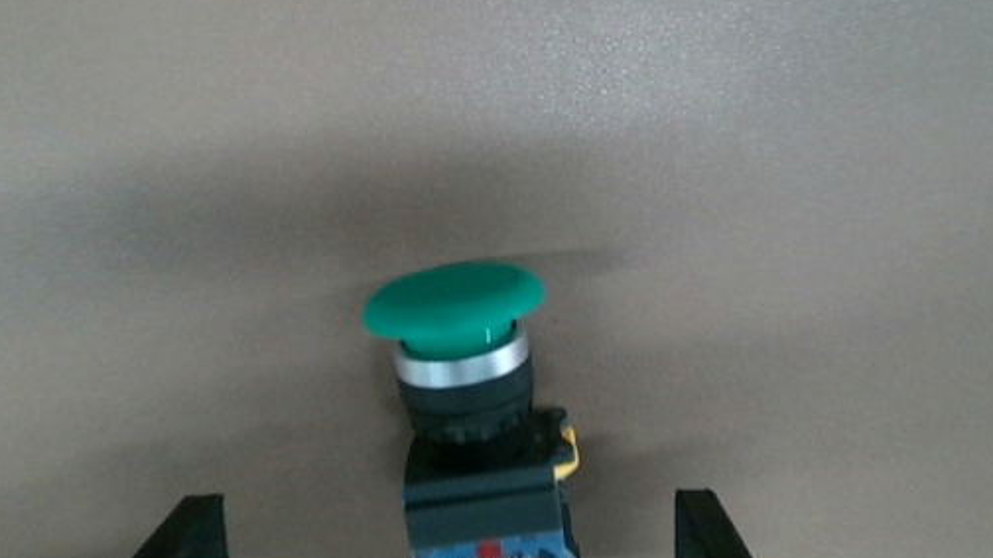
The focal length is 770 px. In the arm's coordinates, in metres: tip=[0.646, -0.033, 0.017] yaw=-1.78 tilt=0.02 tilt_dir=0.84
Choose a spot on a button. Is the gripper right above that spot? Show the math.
Button: pixel (467, 432)
Where the gripper would land: (451, 505)
Gap right in the image: about 0.004 m
Gap up in the image: about 0.014 m
Image right, in the arm's axes = (cos(yaw), sin(yaw)) = (cos(-1.78), sin(-1.78)) = (-0.208, -0.978)
Image up, in the arm's axes = (-sin(yaw), cos(yaw)) = (0.978, -0.208)
Move = gap right * image right + gap up * image up = 0.004 * (-0.208, -0.978) + 0.014 * (0.978, -0.208) = (0.013, -0.007) m
Goal = tip + move = (0.646, -0.033) + (0.013, -0.007) = (0.659, -0.040) m
Distance to move = sqrt(0.013^2 + (-0.007)^2) = 0.015 m
Lined up (within 0.02 m)? 0.015 < 0.02, so yes
